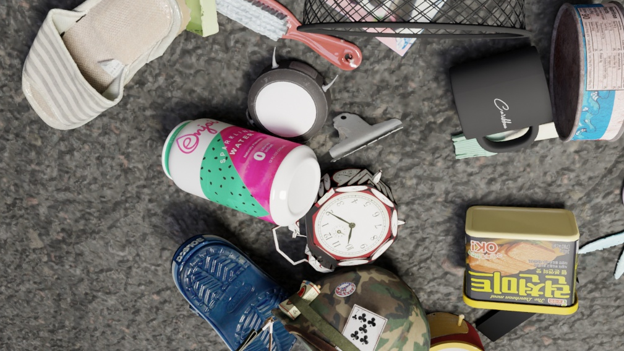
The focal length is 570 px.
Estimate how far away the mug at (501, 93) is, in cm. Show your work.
Edge pixels: (492, 55), (514, 150)
Physical span ≈ 10.2 cm
Span in the image = √((514 − 492)² + (150 − 55)²) = 98 px
Distance from the camera = focal length × physical span / span in the image = 570 × 10.2 / 98 = 59.3 cm
